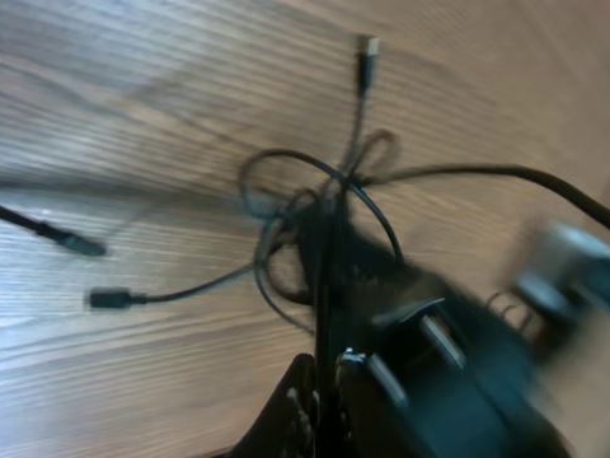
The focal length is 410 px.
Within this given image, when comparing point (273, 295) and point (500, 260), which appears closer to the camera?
point (273, 295)

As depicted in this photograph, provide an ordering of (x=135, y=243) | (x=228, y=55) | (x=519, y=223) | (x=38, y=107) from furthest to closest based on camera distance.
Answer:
1. (x=519, y=223)
2. (x=135, y=243)
3. (x=228, y=55)
4. (x=38, y=107)

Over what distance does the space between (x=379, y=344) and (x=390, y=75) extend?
285mm

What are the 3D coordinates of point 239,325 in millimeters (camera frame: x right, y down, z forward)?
(-62, 92, 403)

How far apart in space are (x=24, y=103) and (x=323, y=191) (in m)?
0.226

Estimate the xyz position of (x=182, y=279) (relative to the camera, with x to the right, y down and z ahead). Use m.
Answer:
(-0.099, 0.041, 0.342)

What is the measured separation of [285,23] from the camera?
0.286 metres

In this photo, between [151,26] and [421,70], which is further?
[421,70]

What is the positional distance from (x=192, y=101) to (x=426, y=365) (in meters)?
0.226

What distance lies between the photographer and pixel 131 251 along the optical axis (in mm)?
306

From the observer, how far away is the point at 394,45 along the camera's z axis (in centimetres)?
34.4

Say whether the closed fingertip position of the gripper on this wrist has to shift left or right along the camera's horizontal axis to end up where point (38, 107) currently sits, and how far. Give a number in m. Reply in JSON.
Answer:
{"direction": "left", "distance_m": 0.152}

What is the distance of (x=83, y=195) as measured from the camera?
0.271 m

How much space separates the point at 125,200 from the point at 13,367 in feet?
0.469

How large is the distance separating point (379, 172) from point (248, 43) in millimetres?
183

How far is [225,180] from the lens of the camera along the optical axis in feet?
1.050

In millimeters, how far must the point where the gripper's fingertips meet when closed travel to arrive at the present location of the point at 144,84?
229

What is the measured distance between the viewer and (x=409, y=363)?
5.21 inches

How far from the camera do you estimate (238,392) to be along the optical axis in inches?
17.75

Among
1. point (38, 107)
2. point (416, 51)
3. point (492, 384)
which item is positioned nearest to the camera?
point (492, 384)

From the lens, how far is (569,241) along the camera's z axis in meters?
0.172

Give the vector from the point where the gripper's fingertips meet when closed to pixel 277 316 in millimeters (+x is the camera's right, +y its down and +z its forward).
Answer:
(-33, 55, 332)

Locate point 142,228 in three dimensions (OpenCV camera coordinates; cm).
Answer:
(-11.5, 0.0, 30.3)

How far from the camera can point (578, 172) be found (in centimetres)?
67.1

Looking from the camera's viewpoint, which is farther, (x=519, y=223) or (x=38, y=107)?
(x=519, y=223)

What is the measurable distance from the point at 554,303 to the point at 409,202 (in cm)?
29.5

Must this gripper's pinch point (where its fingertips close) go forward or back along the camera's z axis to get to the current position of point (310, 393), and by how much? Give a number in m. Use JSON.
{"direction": "back", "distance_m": 0.021}
